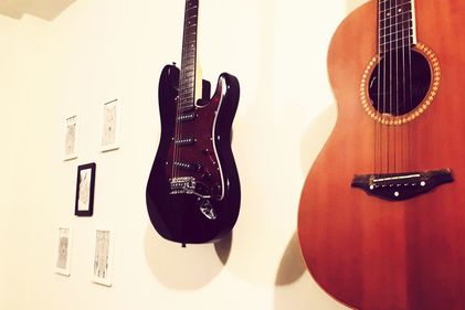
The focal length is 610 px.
the acoustic guitar bridge camera distance	0.88 m
the sound hole camera distance	0.92 m
the white paper card on wall at column 103, row 257 camera distance	1.67 m
the black picture frame camera distance	1.80 m
the spot at column 168, row 124 camera distance	1.30 m
